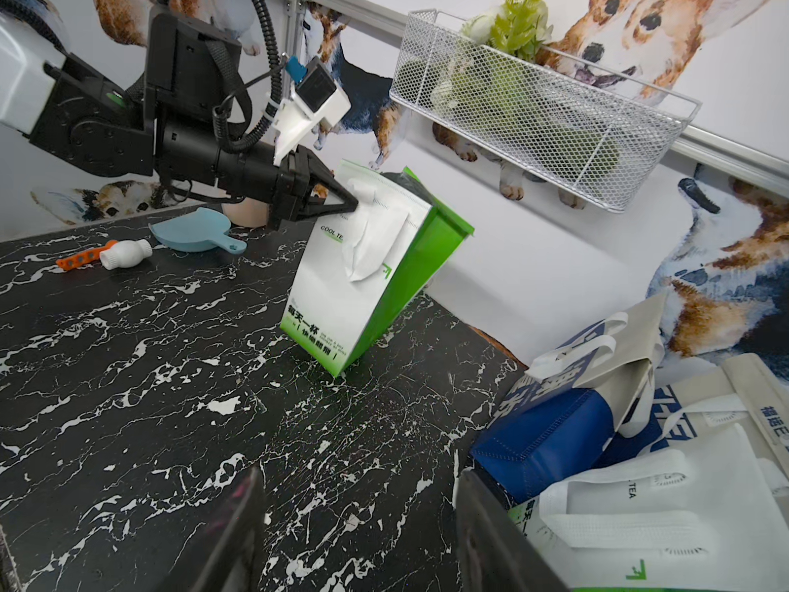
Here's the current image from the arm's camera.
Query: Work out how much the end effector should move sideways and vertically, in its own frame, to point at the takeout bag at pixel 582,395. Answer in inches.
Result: Right by 9.3 in, then down by 6.3 in.
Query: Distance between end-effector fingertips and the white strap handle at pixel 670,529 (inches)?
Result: Roughly 11.4 in.
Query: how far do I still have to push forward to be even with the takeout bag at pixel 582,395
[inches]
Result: Roughly 8.6 in.
